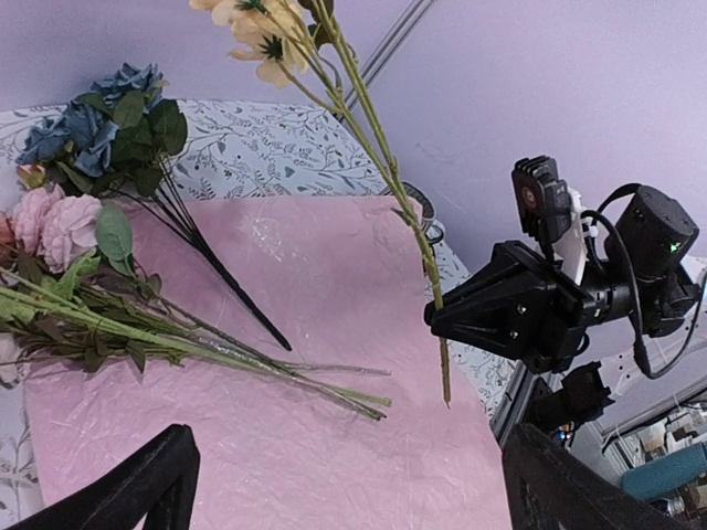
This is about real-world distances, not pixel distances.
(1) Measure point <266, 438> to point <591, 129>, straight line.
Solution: 72.9 centimeters
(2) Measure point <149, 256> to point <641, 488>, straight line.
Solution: 100.5 centimeters
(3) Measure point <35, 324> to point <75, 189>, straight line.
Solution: 15.4 centimeters
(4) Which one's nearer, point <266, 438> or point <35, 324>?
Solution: point <35, 324>
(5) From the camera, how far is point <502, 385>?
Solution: 57.3 centimeters
